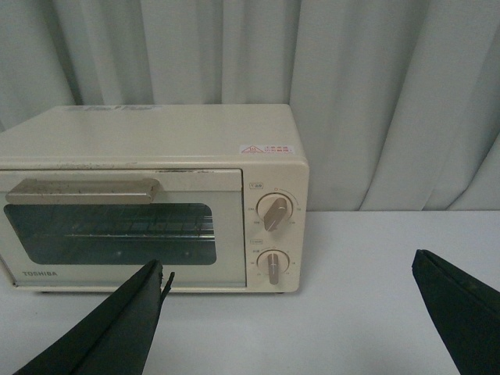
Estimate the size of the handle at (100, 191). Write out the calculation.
Actual size ≈ 13.3 cm
Opposite edges: (10, 191), (156, 191)
Apparent size = 156 - 10 = 146 px
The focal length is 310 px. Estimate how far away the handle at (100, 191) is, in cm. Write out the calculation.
Depth = focal length × actual size / apparent size = 310 × 13.3 / 146 = 28.2 cm
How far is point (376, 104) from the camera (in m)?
0.462
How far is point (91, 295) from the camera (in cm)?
41.2
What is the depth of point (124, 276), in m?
0.376
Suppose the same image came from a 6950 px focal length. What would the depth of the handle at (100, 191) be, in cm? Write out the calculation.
Depth = focal length × actual size / apparent size = 6950 × 13.3 / 146 = 633.1 cm
